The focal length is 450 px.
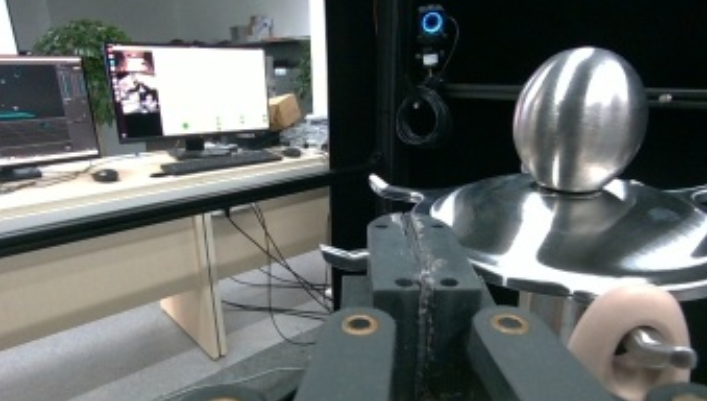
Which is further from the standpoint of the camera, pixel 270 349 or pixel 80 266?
pixel 270 349

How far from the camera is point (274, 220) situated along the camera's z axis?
1.766 meters

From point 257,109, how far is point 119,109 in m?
0.528

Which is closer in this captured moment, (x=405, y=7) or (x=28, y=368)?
(x=405, y=7)

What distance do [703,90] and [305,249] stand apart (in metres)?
1.414

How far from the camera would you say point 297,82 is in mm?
5091

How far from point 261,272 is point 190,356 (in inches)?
28.36

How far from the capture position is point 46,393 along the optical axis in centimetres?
158.6

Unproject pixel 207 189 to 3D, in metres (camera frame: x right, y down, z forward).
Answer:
(-0.371, -0.028, 1.166)

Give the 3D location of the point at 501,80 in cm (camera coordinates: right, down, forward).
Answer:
(41.3, -33.3, 125.4)

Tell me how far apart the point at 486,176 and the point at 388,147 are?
31.8cm

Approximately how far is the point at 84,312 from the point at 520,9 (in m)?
1.547

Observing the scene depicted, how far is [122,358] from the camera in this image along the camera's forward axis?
1783 mm

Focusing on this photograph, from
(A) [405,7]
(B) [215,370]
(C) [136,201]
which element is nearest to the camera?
(C) [136,201]

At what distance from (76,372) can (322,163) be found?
1222 millimetres

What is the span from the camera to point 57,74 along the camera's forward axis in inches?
60.15

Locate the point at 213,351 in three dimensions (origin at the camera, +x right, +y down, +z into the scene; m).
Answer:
(-0.550, 0.599, 1.774)

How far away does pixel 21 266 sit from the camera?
4.201ft

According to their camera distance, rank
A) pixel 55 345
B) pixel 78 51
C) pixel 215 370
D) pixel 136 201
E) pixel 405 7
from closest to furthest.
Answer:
pixel 136 201 → pixel 405 7 → pixel 215 370 → pixel 55 345 → pixel 78 51

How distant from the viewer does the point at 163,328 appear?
198.3cm

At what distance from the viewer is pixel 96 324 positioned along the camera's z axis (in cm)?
202.1

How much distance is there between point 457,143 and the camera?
1.381m

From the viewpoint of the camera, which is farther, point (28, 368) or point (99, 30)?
point (99, 30)
